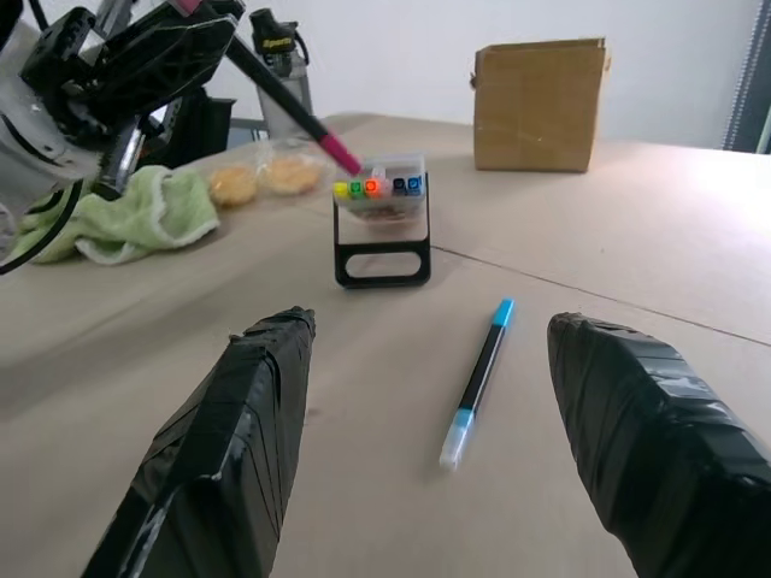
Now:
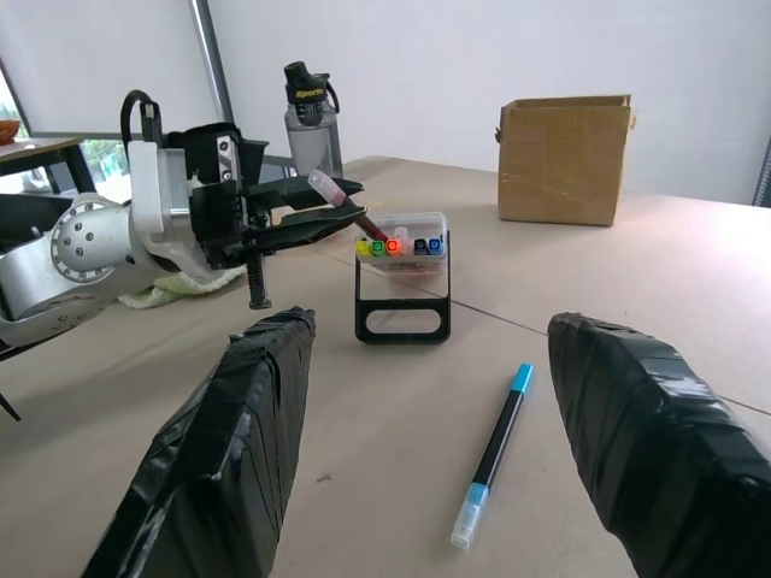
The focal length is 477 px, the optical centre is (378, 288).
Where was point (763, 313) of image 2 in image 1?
[731, 246]
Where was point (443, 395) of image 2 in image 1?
[426, 332]
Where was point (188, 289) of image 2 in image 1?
[161, 244]
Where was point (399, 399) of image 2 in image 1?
[382, 338]
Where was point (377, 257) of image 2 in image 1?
[356, 199]
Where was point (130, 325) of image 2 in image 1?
[103, 282]
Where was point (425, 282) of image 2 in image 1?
[404, 229]
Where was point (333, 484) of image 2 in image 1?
[320, 418]
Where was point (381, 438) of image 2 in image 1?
[366, 375]
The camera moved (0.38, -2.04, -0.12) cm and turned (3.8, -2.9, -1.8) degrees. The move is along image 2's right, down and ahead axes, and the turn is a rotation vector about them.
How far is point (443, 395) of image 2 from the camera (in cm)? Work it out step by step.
Same point in image 1: (426, 332)
Lens distortion: small
Corrected for the turn = (426, 332) rotated by (-3.8, 2.9, 1.8) degrees = (449, 366)
Parallax in y = 366 - 395 = -29 px
Pixels from centre = 366 - 288 = 78 px
Depth = (focal length · move down - pixels from centre · move ahead) / parallax = (477 · (-2.04) - 78 · (-0.12)) / (-29) = (-973.08 - (-9.36)) / (-29) = -963.72 / (-29) = 33.2 cm
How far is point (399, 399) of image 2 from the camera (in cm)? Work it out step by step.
Same point in image 1: (382, 338)
Lens distortion: small
Corrected for the turn = (382, 338) rotated by (-3.8, 2.9, 1.8) degrees = (404, 371)
Parallax in y = 371 - 399 = -28 px
Pixels from centre = 371 - 288 = 83 px
Depth = (focal length · move down - pixels from centre · move ahead) / parallax = (477 · (-2.04) - 83 · (-0.12)) / (-28) = (-973.08 - (-9.96)) / (-28) = -963.12 / (-28) = 34.4 cm
